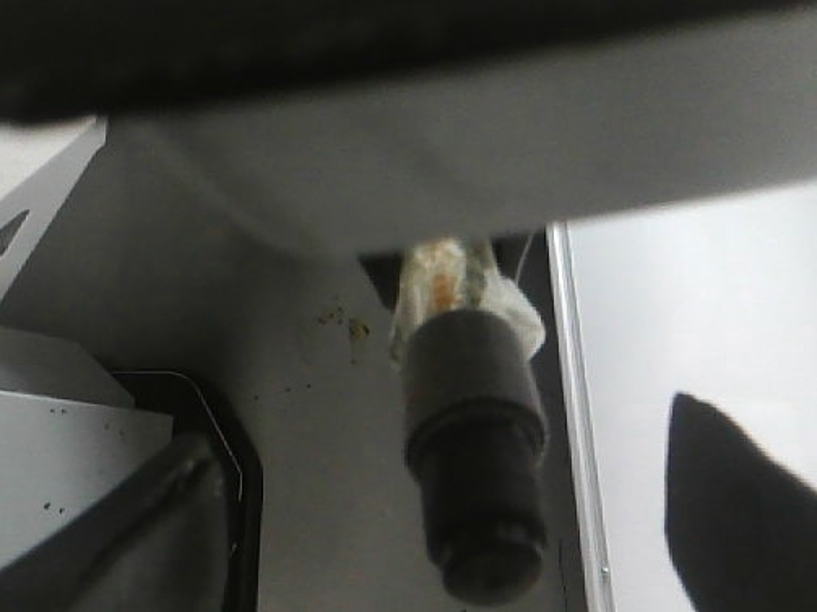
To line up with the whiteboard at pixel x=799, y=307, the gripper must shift right.
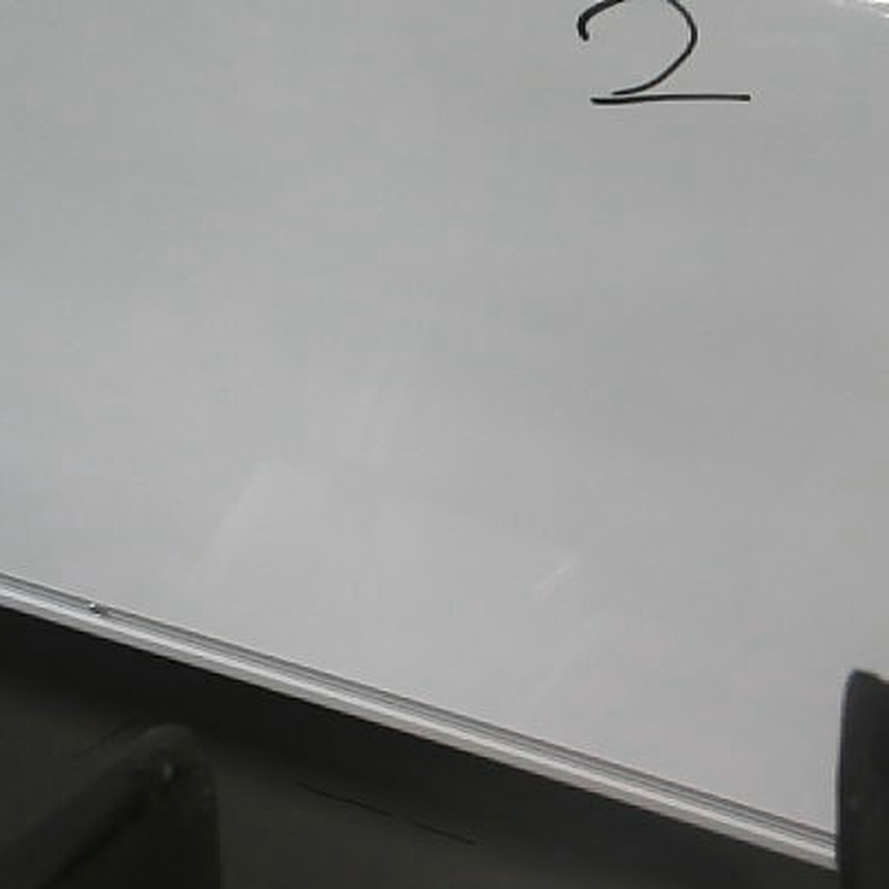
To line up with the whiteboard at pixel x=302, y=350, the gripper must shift left.
